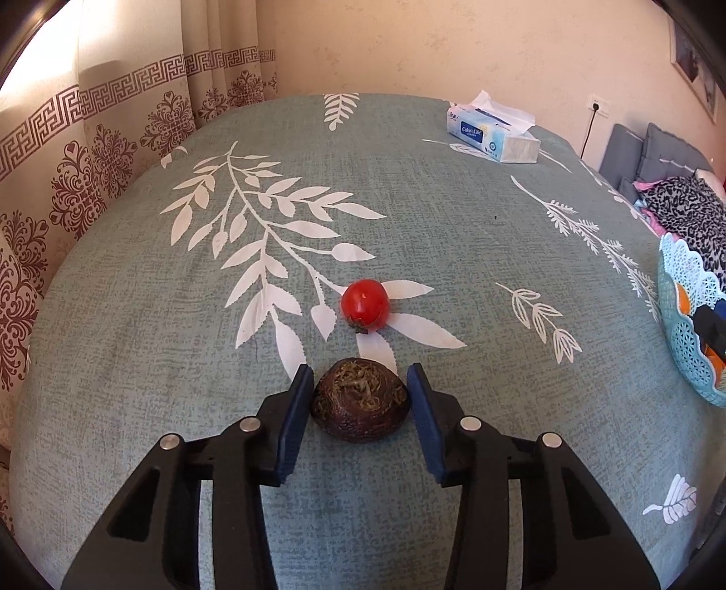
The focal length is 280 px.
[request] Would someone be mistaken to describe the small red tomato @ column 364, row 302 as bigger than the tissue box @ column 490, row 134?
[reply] yes
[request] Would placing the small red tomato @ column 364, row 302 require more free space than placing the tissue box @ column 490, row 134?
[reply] no
